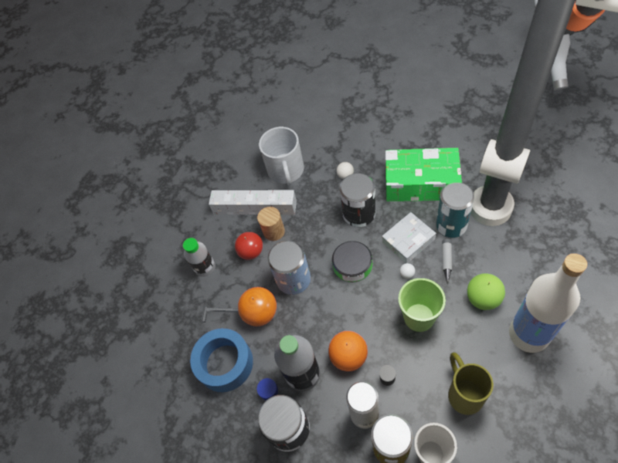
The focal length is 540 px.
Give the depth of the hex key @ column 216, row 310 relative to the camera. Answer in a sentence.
The distance between the lens and the hex key @ column 216, row 310 is 114.9 cm.
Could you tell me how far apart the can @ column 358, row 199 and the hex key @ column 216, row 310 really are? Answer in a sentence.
From the can @ column 358, row 199 to the hex key @ column 216, row 310 it is 37.8 cm.
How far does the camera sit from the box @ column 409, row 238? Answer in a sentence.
The camera's distance to the box @ column 409, row 238 comes out to 115.4 cm.
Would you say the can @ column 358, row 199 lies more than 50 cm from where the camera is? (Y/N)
Y
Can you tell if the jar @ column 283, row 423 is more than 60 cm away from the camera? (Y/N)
Y
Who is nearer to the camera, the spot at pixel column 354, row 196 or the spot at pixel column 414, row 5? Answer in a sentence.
Checking the spot at pixel column 354, row 196 against the spot at pixel column 414, row 5, the one with less depth is the spot at pixel column 354, row 196.
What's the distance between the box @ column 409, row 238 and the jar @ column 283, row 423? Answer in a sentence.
The real-world distance between the box @ column 409, row 238 and the jar @ column 283, row 423 is approximately 46.5 cm.
